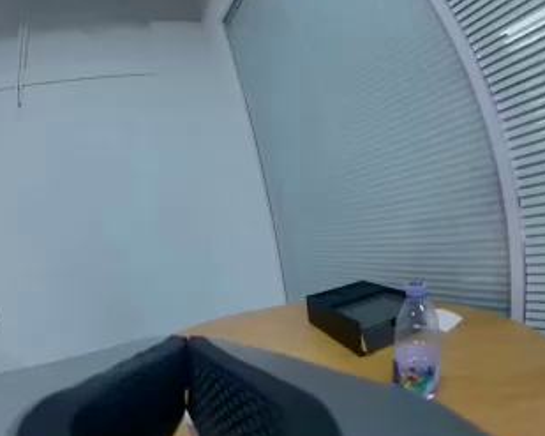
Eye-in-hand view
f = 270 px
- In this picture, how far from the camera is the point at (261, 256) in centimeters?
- 160.7 cm
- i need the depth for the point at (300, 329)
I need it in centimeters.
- 76.4 cm
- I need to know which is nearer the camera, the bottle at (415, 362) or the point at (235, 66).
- the bottle at (415, 362)
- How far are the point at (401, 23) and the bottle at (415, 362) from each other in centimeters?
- 88.3 cm
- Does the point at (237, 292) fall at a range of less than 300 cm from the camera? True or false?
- true
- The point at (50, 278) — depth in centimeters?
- 108.2 cm
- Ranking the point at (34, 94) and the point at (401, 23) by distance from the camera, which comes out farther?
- the point at (34, 94)
